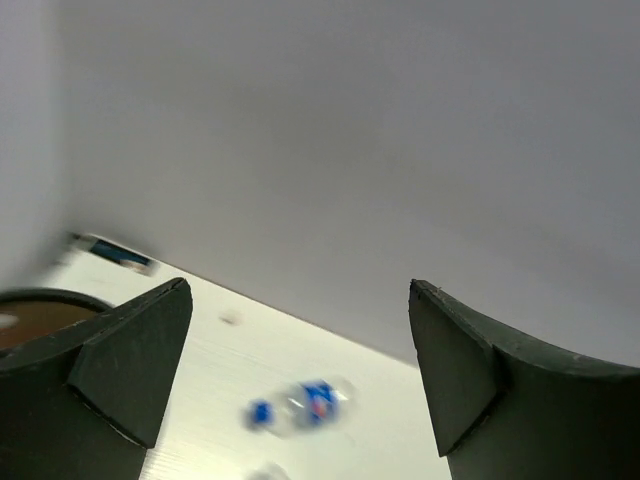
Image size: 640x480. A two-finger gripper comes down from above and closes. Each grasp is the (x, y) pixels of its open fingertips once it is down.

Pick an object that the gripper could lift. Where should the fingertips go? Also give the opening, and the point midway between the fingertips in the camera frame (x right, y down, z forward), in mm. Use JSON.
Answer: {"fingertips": [[290, 392], [340, 416]], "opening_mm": 85, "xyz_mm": [4, 242, 589]}

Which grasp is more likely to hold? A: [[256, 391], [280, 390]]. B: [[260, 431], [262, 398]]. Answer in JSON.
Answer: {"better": "B", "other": "misses"}

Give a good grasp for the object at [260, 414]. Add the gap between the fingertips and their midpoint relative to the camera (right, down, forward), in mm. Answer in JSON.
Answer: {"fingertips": [[248, 402], [273, 427]], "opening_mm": 50, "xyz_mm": [-75, 248, 568]}

